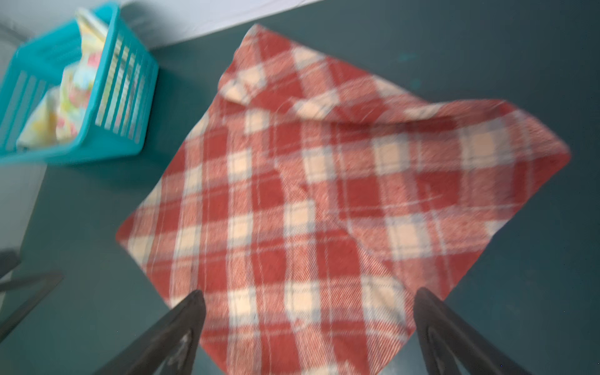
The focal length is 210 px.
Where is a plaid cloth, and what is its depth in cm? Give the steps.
Location: (334, 194)
Edge pixels: (215, 97), (431, 290)
Span in pixels = √((431 - 215)² + (290 - 97)²) = 290 px
Physical span ≈ 40.9 cm
Depth = focal length · physical span / span in pixels = 210 · 40.9 / 290 = 29.6 cm
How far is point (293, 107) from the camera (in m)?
0.312
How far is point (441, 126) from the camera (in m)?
0.245
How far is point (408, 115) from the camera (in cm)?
25.1
